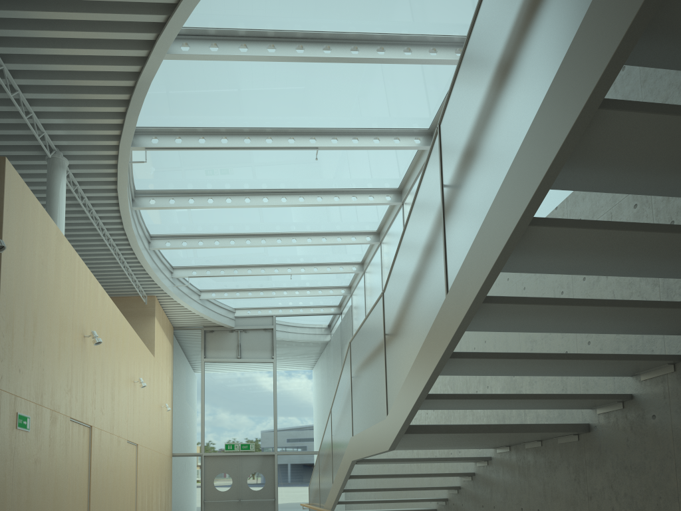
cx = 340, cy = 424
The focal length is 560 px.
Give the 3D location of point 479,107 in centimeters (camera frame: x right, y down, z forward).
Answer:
(63, -143, 255)

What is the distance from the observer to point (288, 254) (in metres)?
12.2

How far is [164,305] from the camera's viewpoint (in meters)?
13.6

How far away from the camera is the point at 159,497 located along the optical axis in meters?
13.1

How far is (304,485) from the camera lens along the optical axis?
15744 mm

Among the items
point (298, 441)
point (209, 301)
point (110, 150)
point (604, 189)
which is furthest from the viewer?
point (298, 441)

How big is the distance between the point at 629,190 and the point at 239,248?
10253 mm

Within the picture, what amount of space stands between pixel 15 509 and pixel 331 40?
578cm

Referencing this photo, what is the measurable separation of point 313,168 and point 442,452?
483 centimetres

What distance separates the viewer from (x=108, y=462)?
27.7ft

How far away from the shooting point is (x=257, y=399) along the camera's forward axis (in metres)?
15.8

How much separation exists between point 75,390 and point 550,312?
5900 millimetres

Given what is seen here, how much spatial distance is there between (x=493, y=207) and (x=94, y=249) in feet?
30.8

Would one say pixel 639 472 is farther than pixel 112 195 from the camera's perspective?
No

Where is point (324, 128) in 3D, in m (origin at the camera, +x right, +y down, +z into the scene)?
(-0.21, -4.06, 7.75)

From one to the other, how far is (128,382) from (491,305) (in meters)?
8.43

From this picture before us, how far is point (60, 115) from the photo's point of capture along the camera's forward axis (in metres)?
6.27

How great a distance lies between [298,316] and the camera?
1627cm

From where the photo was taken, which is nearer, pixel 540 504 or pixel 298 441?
pixel 540 504

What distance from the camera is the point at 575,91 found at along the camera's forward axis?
5.79 ft

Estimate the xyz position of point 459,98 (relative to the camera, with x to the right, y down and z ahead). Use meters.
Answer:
(0.59, -1.61, 2.79)

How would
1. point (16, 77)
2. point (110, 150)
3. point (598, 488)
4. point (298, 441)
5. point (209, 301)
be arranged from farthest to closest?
point (298, 441)
point (209, 301)
point (110, 150)
point (16, 77)
point (598, 488)

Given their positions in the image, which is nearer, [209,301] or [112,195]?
[112,195]
